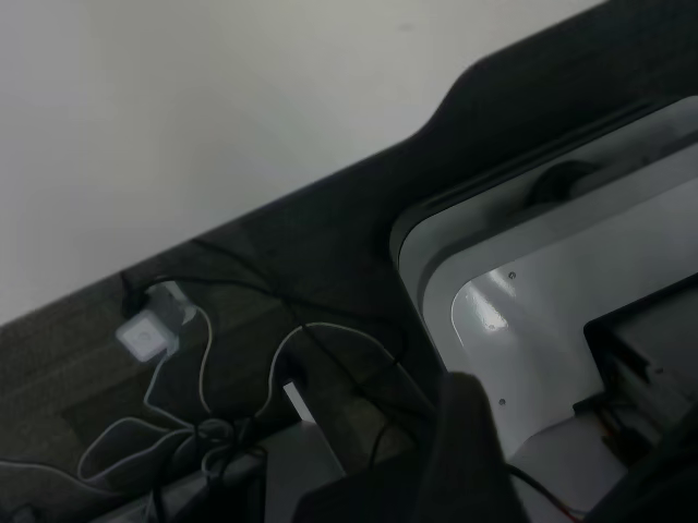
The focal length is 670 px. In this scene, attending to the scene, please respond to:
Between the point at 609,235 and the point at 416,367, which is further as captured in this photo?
the point at 416,367

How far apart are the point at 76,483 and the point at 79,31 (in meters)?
1.701

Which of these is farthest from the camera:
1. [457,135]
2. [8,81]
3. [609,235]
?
[457,135]

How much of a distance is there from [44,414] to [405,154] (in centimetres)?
114.8

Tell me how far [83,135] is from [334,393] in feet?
4.843

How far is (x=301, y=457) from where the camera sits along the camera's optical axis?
169.7 cm

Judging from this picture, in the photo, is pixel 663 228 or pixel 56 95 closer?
pixel 56 95

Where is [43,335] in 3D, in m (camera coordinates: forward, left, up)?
(1.686, 0.783, -0.164)

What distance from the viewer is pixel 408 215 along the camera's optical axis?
1.235 metres

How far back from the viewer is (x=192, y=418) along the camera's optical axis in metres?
1.809

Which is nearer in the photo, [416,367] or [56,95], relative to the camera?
[56,95]

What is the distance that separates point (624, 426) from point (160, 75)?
28.77 inches

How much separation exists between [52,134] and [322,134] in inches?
6.57

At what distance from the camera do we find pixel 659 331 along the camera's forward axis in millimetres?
823

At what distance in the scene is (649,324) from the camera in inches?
33.12

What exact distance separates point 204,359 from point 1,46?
4.632ft

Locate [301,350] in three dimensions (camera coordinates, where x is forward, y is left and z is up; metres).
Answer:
(1.780, 0.146, -0.216)

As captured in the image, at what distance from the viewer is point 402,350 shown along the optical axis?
1.796 meters

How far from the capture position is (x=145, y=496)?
1859 millimetres

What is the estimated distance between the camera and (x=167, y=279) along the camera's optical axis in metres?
1.667

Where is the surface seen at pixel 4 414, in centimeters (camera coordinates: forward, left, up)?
(174.5, 90.8, -37.6)

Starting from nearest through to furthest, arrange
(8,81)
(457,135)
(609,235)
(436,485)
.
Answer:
1. (436,485)
2. (8,81)
3. (609,235)
4. (457,135)

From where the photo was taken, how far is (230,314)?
1.723 meters
